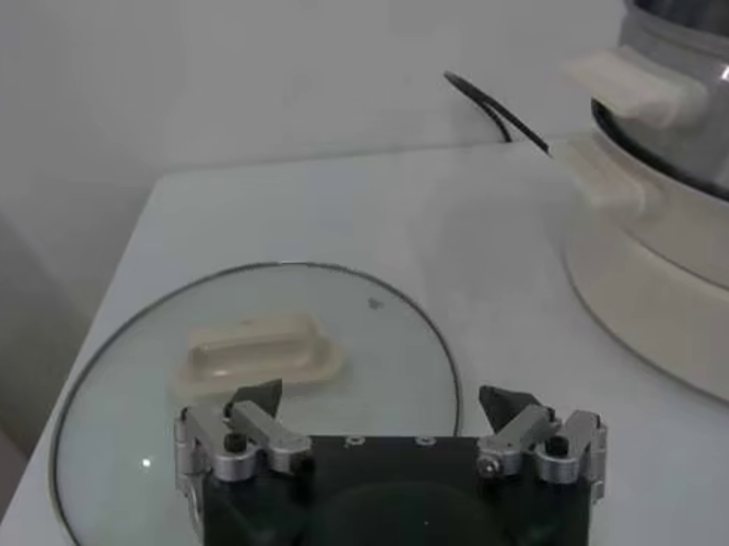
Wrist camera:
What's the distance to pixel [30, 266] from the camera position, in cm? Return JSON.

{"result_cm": 65.0}

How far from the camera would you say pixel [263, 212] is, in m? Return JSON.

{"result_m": 0.530}

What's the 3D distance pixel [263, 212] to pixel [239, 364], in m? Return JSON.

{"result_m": 0.247}

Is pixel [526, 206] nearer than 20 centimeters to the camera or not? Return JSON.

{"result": false}

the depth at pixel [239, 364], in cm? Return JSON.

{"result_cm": 31.9}

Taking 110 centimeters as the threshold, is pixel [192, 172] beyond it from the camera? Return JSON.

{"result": false}

